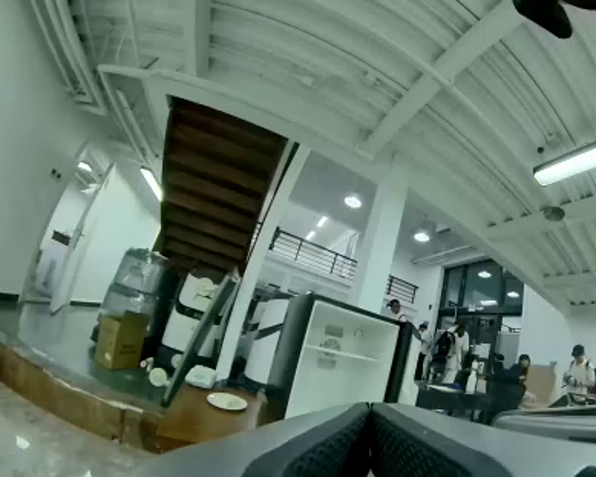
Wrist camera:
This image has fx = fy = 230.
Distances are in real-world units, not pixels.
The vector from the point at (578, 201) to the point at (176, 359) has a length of 5.4 m.
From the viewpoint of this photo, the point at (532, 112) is 1.4 m away.
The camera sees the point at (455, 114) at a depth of 1.9 m.
